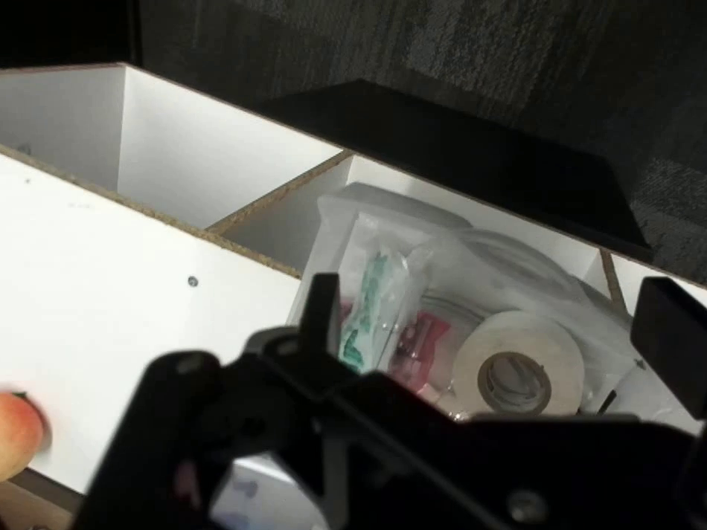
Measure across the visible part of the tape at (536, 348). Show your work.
Physical size ≈ 4.9 cm
Opposite edges: (453, 364), (584, 362)
Size in the image = √((584 − 453)² + (364 − 362)²) = 131 px
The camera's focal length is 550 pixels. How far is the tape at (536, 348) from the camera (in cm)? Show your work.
Distance = focal length × physical size ÷ size in the image = 550 × 4.9 ÷ 131 = 20.6 cm
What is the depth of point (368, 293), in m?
0.226
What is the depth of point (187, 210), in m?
0.714
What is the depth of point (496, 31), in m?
0.990
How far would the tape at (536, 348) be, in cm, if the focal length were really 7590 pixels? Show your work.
Distance = focal length × physical size ÷ size in the image = 7590 × 4.9 ÷ 131 = 283.9 cm
